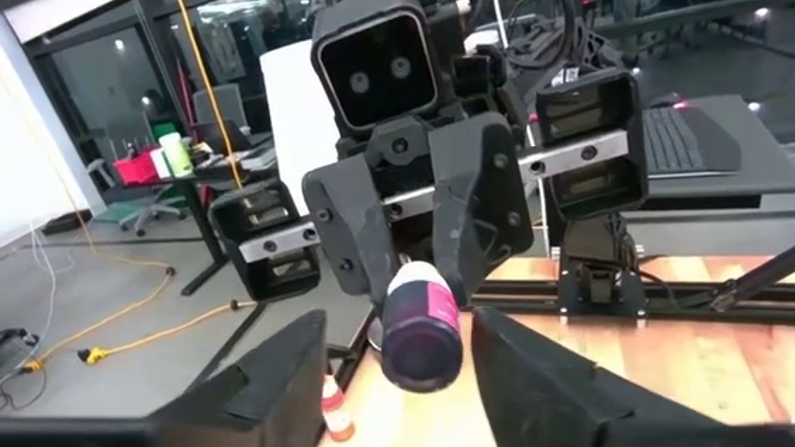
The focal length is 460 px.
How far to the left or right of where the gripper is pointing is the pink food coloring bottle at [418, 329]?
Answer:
right by 0.2cm
